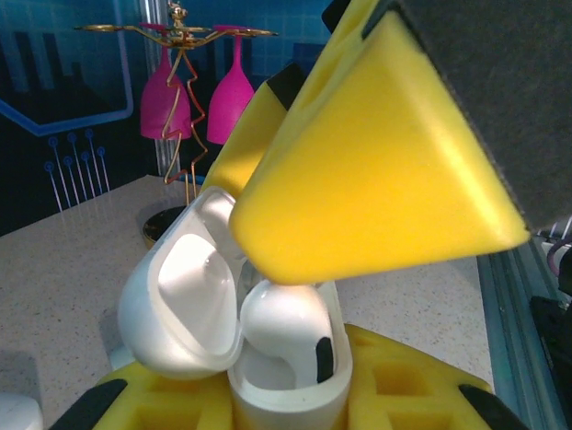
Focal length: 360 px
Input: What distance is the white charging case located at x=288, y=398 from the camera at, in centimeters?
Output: 5 centimeters
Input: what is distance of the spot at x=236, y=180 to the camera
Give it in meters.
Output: 0.13 meters
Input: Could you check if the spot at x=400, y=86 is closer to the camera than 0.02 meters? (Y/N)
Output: N
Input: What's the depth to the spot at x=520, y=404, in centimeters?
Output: 34 centimeters
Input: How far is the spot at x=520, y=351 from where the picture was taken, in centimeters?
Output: 40 centimeters
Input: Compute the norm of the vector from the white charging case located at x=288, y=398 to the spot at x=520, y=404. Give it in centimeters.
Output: 39 centimeters
